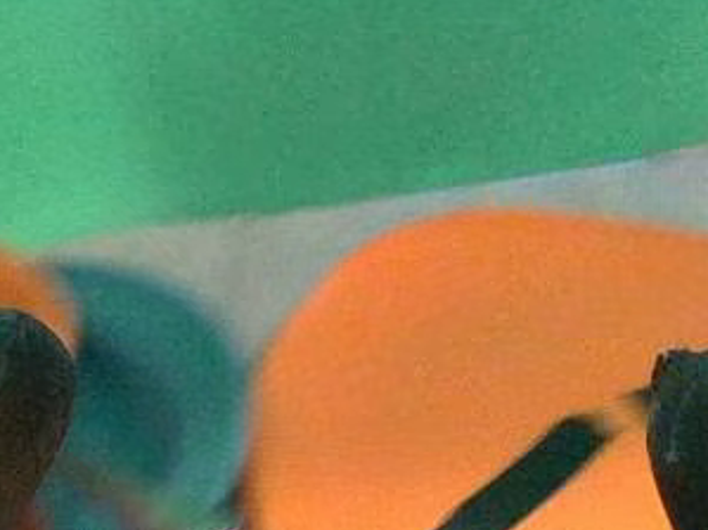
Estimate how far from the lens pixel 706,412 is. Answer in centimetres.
around 9.2 cm

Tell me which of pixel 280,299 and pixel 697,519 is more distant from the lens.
pixel 280,299

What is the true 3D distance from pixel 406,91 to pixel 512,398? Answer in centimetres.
around 18.8 cm

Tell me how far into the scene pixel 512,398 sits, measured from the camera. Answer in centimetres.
around 32.5 cm

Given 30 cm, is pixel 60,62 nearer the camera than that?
no

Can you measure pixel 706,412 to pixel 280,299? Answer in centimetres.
around 32.3 cm

